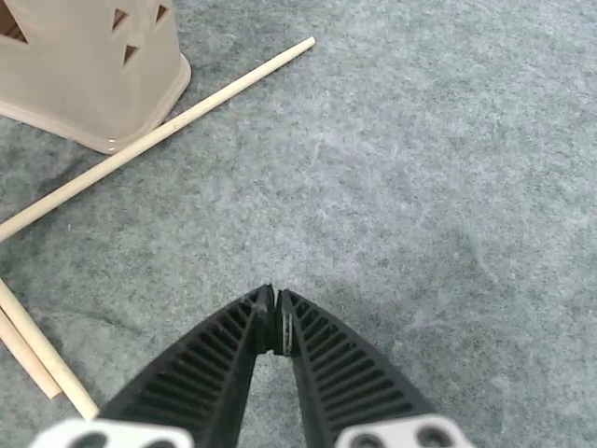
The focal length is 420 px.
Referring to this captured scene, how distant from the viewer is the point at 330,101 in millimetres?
237

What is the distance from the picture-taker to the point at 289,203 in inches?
8.05

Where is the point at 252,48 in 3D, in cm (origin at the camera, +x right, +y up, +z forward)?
(-3.3, 10.5, 25.0)

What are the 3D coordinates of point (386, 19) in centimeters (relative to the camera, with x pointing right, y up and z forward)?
(5.2, 13.6, 27.8)

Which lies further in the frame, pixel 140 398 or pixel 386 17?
pixel 386 17

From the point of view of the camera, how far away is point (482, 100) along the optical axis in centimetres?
25.0

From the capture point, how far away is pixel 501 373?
178 millimetres

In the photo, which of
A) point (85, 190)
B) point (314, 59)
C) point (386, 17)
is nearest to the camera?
point (85, 190)

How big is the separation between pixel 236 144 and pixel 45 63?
0.283 ft

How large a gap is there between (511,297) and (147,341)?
0.160m

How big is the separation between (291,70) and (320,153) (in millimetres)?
61

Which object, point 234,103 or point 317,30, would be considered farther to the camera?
point 317,30

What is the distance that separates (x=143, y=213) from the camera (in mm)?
194

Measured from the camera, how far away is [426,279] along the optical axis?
19.4 cm

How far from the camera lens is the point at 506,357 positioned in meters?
0.181

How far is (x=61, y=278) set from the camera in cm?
17.8

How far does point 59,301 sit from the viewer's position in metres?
0.174

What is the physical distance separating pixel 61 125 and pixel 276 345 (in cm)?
15.8

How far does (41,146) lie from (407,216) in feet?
0.595

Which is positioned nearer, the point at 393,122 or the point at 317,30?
the point at 393,122

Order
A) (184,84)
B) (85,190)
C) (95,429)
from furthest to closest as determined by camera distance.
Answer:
(184,84)
(85,190)
(95,429)

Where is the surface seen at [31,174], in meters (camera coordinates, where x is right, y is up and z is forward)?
(-0.129, 0.024, 0.197)

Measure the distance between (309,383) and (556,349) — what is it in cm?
14.4
